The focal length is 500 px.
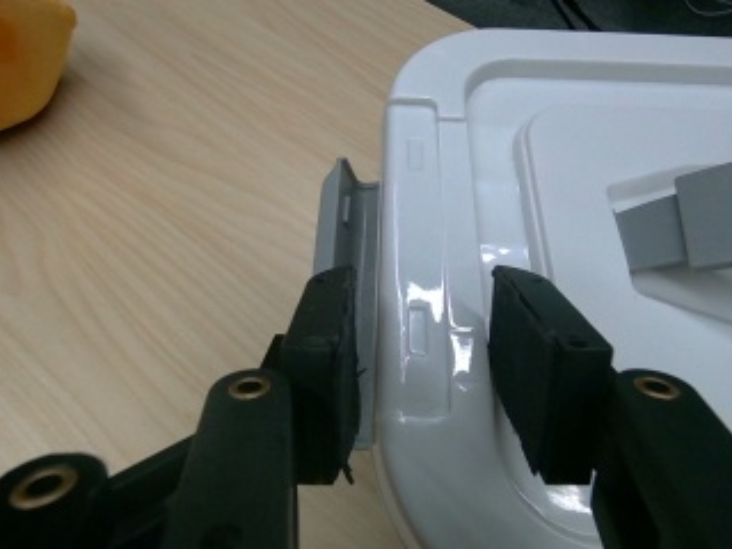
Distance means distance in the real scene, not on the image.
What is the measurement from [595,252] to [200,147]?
0.246 metres

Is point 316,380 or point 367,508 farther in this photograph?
point 367,508

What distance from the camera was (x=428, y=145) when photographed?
0.557 ft

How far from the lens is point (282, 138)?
12.67 inches

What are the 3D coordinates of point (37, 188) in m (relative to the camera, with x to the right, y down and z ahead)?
(-0.194, -0.051, 0.299)

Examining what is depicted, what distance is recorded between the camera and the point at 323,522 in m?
0.206

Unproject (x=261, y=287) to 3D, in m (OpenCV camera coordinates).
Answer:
(-0.055, 0.007, 0.265)

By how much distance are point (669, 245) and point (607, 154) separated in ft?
0.158

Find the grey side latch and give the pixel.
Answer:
[348, 229]

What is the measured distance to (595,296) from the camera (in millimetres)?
167

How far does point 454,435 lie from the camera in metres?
0.101

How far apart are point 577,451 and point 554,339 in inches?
0.73

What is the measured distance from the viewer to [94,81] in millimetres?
350

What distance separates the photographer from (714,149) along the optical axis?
0.196 metres

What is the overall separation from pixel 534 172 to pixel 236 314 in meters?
0.158

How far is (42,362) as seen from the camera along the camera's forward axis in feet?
0.796

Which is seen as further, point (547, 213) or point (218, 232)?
point (218, 232)

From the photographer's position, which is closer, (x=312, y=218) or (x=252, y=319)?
(x=252, y=319)
